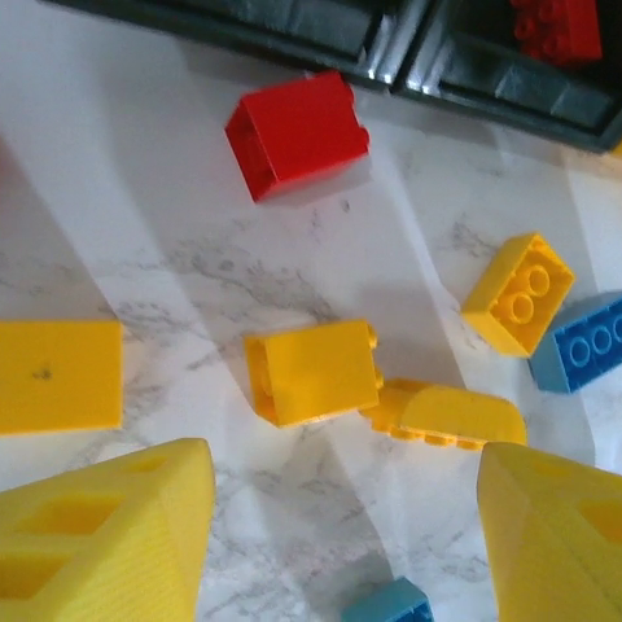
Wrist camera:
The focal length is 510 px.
Suppose the camera were aimed squarely at the red lego at (x=293, y=132). Which way, right or left, should it pan to center the blue lego at (x=600, y=331)?
=> right
If a scanner read this picture from top to bottom, which of the blue lego at (x=600, y=331) or the red lego at (x=293, y=132) would get scanned first?
=> the red lego
If this photo were flipped upside down, would the yellow lego at (x=517, y=297) appear below the red lego at (x=293, y=132)?
=> no
Is the gripper's right side, from the camera's view, the side facing the blue lego at (x=600, y=331)?
=> yes
Listing them right to left as the camera sees them, which should I name first, the yellow lego at (x=517, y=297) or the red lego at (x=293, y=132)?
=> the yellow lego
